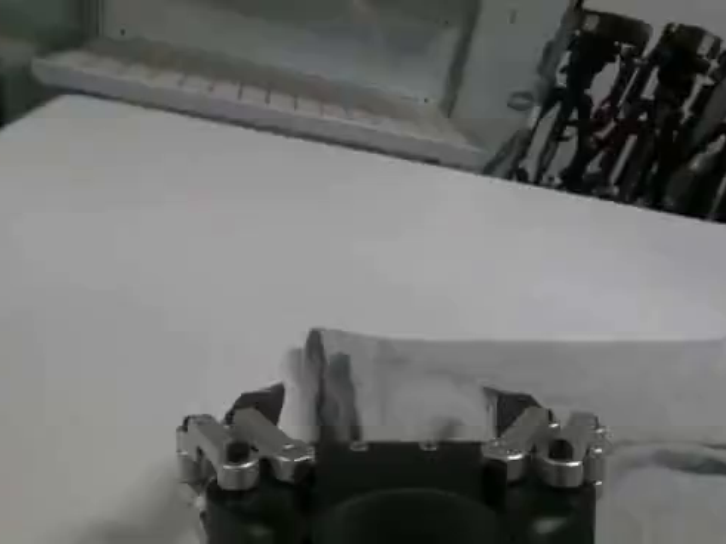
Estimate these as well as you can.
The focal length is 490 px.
what depth is point (518, 296) at
A) 87cm
B) 41cm
Answer: B
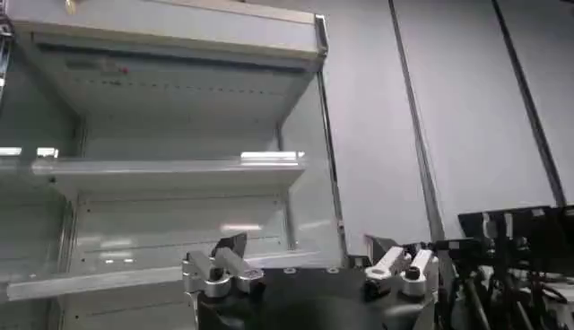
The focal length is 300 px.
what depth is point (550, 295) at
A) 129cm
B) 76cm
Answer: A
